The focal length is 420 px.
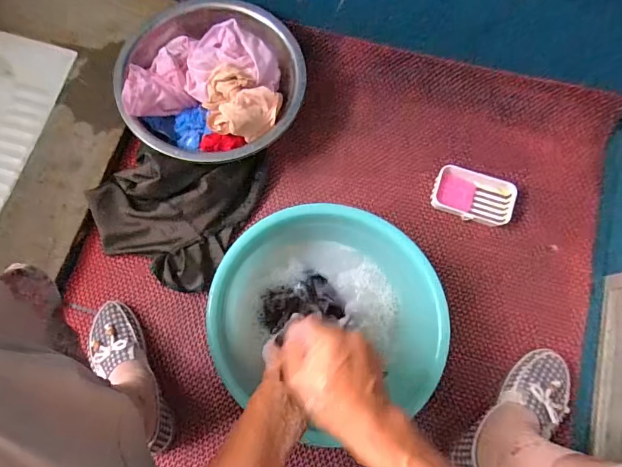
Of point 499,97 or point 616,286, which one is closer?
point 616,286

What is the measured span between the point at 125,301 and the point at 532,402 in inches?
25.14

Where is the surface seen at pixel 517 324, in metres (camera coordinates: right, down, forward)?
(0.330, 0.151, 0.741)

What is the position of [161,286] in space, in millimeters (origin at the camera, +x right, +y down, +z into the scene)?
(-259, 91, 682)

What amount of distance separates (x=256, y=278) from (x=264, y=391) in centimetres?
27.4

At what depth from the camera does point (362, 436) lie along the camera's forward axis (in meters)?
0.35

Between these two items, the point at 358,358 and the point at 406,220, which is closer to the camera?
the point at 358,358

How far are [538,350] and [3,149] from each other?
38.25 inches

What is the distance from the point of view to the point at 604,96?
2.630ft

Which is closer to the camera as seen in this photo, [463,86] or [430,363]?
[430,363]

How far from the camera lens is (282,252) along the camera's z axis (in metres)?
0.67

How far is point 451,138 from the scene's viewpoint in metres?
0.82

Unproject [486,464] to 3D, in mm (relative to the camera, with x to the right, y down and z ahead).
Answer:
(227, 307, 588)

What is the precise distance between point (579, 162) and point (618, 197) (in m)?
0.09

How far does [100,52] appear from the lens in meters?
0.74

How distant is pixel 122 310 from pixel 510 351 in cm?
63.6

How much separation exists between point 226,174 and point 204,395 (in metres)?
0.37

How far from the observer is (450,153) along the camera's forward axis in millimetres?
816

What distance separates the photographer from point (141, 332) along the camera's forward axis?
2.121ft

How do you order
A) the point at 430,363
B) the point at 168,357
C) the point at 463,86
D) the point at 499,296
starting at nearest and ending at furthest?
the point at 430,363 < the point at 168,357 < the point at 499,296 < the point at 463,86

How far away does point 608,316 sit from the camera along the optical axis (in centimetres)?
73.0

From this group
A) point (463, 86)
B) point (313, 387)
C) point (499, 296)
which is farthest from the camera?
point (463, 86)

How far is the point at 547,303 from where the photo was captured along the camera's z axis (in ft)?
2.43
